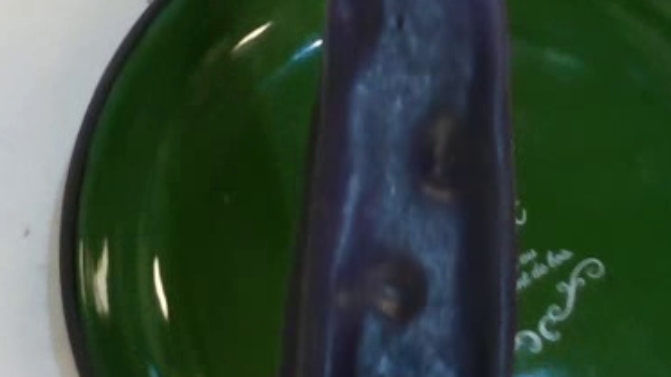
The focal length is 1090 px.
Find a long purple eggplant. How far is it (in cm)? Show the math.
Position in the image: (399, 347)
Endpoints: (306, 205), (512, 214)
Size in the image = sqrt((512 - 306)**2 + (214 - 205)**2) = 206 px
True size ~ 3.0 cm
Depth = focal length * true size / size in the image = 1090 * 3.0 / 206 = 15.9 cm
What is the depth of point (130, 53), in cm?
30.6
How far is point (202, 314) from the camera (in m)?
0.314
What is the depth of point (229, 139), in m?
0.324
